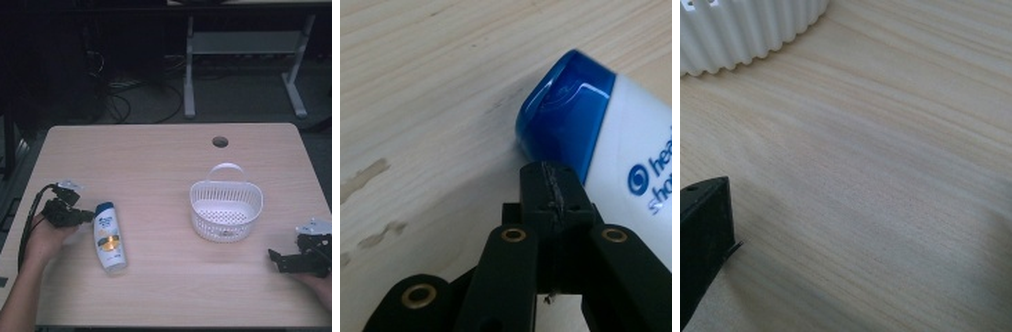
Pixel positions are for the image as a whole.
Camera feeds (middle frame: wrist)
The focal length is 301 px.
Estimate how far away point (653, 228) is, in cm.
11.0
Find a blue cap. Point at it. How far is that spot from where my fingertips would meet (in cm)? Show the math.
Where the fingertips would meet: at (543, 186), depth ~ 11.4 cm
Blue cap: at (565, 121), depth ~ 10.9 cm
Forward = object depth - fingertip depth = 10.9 - 11.4 = -0.5 cm
Right of the fingertips ~ 0.7 cm
Down from the fingertips ~ -2.4 cm
Total distance = sqrt(forward**2 + right**2 + down**2) = sqrt((-0.5)**2 + 0.7**2 + (-2.4)**2) = 2.5 cm
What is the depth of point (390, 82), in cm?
13.7
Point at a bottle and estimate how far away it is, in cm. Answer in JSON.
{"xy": [669, 201], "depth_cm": 11.3}
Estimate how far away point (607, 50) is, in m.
0.155
